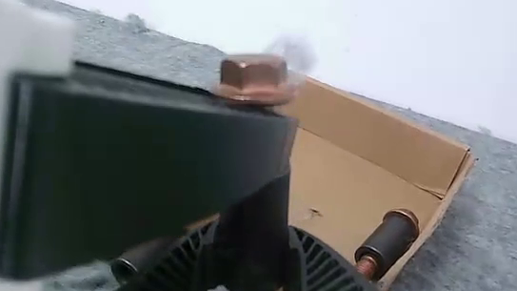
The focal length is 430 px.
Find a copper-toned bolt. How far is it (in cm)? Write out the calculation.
Position in the image: (253, 79)
Edge pixels: (220, 80), (288, 80)
Size in pixels = 288 - 220 = 68 px
Real size: about 1.7 cm
Distance = focal length * real size / size in pixels = 430 * 1.7 / 68 = 10.8 cm
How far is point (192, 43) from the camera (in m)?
0.489
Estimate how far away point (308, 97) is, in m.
0.334
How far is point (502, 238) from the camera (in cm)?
27.3
